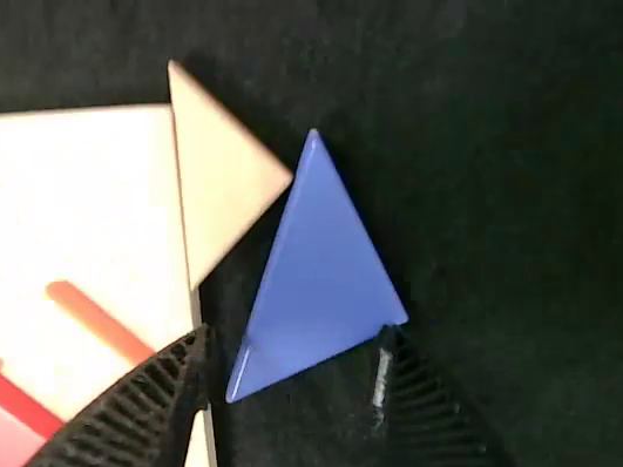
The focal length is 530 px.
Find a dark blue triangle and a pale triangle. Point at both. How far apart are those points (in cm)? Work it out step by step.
Dark blue triangle: at (326, 296), depth ~ 12.4 cm
Pale triangle: at (232, 178), depth ~ 11.8 cm
Gap across the image ~ 3.4 cm
Depth gap = 12.4 - 11.8 = 0.6 cm
Distance = sqrt(gap across the image**2 + depth gap**2) = sqrt(3.4**2 + 0.6**2) = 3.5 cm
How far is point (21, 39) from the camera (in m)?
0.119
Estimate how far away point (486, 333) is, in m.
0.129
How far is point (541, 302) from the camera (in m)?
0.125
